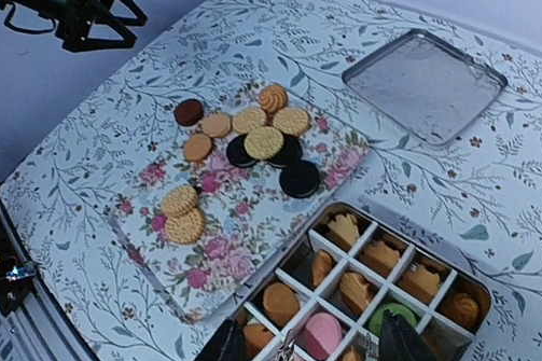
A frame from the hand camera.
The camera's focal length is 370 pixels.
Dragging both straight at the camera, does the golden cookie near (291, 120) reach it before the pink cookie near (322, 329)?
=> no
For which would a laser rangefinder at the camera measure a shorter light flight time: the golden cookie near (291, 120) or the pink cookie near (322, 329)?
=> the pink cookie
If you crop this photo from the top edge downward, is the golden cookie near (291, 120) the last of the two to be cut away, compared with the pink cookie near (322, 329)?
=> no
